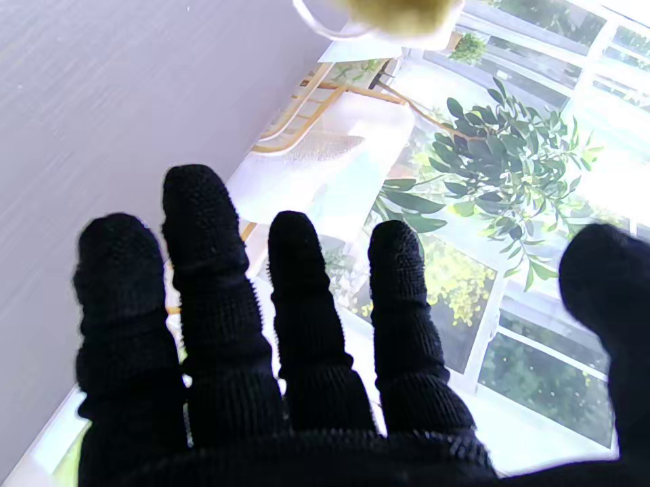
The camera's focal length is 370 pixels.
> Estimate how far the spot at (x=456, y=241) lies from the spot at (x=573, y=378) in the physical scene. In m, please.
Around 0.225 metres
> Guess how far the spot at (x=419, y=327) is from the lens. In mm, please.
Around 114 millimetres
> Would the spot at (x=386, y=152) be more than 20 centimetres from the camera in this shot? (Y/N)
Y
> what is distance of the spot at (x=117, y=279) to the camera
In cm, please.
Around 8.3 centimetres
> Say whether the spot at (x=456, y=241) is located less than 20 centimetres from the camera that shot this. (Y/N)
N
